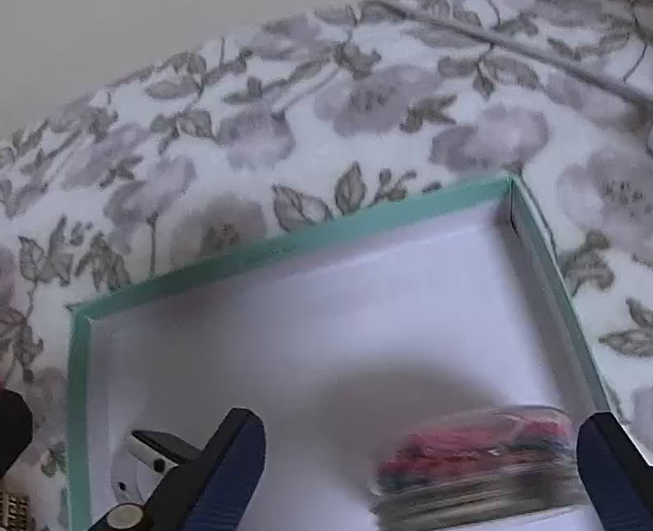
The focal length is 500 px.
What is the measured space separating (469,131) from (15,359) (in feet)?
1.03

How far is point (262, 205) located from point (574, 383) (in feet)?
0.60

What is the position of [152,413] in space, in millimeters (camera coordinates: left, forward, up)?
(88, 230, -71)

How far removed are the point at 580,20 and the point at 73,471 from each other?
40.6 centimetres

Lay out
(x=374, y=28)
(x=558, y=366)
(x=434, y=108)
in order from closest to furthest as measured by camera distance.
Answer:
(x=558, y=366) < (x=434, y=108) < (x=374, y=28)

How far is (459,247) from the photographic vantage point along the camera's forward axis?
0.23 metres

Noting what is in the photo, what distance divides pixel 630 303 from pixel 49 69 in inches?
19.32

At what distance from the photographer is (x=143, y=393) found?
0.24 metres

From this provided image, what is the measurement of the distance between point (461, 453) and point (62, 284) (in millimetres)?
275

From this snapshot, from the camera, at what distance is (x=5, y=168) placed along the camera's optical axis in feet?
1.32

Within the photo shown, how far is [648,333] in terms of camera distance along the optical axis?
18.2 centimetres

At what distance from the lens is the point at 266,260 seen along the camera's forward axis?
23.3 cm

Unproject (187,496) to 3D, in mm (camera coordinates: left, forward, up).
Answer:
(26, 81, -40)

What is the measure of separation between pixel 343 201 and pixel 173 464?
0.15m

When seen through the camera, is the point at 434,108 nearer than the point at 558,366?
No

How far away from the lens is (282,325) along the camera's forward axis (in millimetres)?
232

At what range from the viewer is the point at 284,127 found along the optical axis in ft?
0.99

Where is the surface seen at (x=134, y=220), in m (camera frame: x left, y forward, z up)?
(0.123, 0.302, 0.028)

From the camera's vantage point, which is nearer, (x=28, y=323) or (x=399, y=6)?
(x=28, y=323)

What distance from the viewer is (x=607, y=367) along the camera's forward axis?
0.18m

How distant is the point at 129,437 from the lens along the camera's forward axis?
7.58 inches

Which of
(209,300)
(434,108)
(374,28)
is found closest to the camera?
(209,300)
